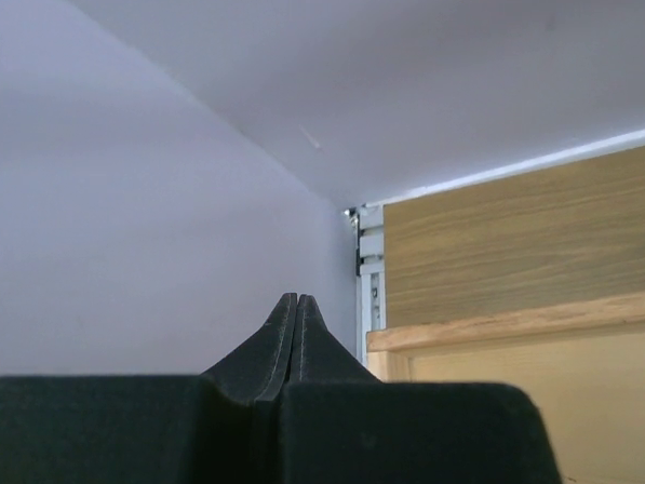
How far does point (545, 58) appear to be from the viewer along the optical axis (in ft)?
0.839

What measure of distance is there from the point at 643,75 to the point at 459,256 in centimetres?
16.7

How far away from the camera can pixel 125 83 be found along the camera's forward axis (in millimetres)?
226

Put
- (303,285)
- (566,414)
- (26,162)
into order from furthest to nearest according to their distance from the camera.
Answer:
(303,285) > (566,414) > (26,162)

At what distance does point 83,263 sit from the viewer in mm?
184

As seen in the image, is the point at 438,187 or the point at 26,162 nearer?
the point at 26,162

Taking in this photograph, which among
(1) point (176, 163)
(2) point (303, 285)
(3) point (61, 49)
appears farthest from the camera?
(2) point (303, 285)

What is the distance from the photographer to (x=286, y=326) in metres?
0.109

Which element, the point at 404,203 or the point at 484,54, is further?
the point at 404,203

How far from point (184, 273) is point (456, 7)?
0.670 feet

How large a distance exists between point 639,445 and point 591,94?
0.731 ft

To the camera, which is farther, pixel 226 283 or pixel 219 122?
pixel 219 122

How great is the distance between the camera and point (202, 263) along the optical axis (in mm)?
248

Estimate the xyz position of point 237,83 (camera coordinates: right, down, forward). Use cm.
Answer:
(-5.5, -10.2, 27.3)

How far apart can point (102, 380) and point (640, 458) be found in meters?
0.324

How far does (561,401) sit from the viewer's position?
10.97 inches

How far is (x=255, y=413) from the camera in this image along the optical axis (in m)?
0.043

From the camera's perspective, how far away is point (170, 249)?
22.8 cm

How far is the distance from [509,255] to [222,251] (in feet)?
0.710

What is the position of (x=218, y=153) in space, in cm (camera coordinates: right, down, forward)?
(-7.1, -6.0, 29.1)

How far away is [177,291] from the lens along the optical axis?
22.7 centimetres

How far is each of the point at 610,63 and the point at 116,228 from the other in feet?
0.975

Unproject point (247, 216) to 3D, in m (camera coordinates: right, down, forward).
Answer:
(-0.053, -0.018, 0.303)
